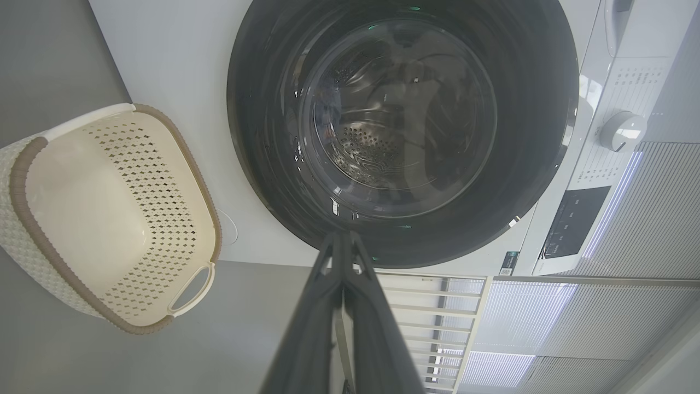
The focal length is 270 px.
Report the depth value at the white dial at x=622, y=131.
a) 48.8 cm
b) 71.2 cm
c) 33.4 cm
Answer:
c) 33.4 cm
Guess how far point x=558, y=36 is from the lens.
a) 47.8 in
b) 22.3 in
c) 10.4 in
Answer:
c) 10.4 in
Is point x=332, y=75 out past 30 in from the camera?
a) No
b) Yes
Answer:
a) No
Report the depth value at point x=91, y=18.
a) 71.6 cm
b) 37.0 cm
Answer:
b) 37.0 cm
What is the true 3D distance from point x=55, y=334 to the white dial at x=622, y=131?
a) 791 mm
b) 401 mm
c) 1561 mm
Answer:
a) 791 mm
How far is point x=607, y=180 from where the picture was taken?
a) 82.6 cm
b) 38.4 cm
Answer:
b) 38.4 cm
